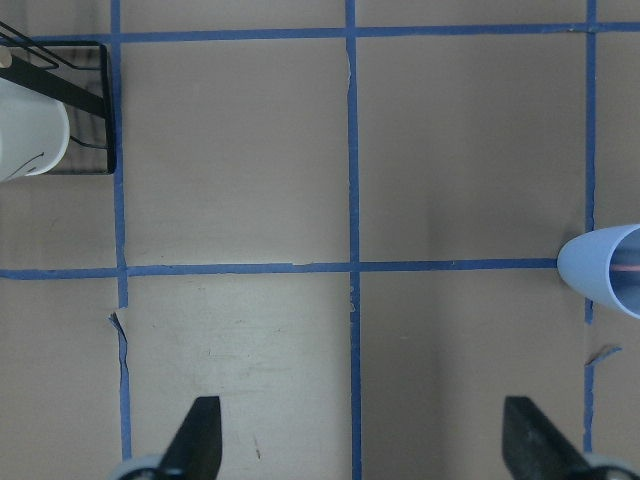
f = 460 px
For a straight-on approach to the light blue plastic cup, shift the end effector 218 mm right and 16 mm up.
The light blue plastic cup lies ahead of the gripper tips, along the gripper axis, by 251 mm.
